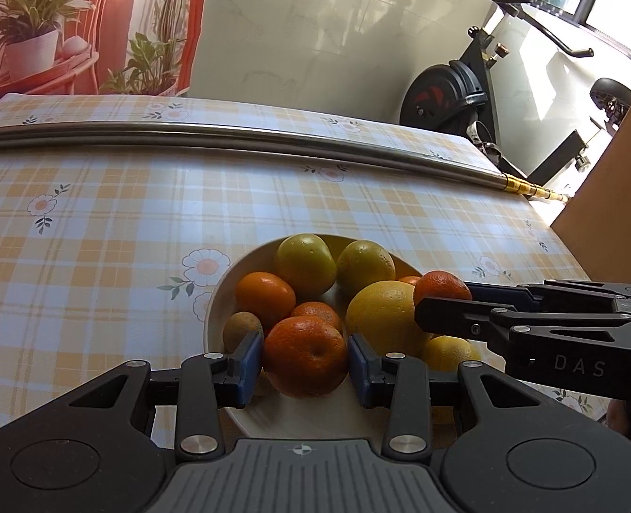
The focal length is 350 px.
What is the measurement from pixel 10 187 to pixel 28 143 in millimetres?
74

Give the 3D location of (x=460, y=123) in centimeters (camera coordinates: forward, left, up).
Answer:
(115.8, -53.5, 48.4)

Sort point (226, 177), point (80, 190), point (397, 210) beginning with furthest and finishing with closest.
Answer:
point (397, 210), point (226, 177), point (80, 190)

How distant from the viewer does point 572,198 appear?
524 millimetres

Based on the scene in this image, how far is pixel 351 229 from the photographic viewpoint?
35.5cm

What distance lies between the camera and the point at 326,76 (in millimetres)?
1431

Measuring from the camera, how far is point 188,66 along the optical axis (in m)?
1.07

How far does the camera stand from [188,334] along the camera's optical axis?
225 millimetres

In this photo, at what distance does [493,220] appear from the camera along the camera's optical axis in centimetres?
46.3

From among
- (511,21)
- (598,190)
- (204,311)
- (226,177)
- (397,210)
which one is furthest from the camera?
(511,21)

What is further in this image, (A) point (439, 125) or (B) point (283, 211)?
(A) point (439, 125)

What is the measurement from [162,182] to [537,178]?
3.273 ft

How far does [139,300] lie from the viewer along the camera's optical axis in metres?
0.23

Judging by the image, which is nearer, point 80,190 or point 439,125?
point 80,190

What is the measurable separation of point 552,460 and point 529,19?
1489 millimetres

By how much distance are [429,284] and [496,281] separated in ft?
0.76

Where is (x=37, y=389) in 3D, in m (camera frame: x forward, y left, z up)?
(0.159, 0.173, -0.083)

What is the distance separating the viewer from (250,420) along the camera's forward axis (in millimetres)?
188

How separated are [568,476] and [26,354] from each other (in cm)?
27.0

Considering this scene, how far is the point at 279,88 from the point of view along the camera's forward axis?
4.633ft

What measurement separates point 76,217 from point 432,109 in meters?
1.36

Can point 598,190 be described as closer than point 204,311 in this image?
No

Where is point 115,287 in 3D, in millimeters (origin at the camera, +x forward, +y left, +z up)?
(230, 146, -23)
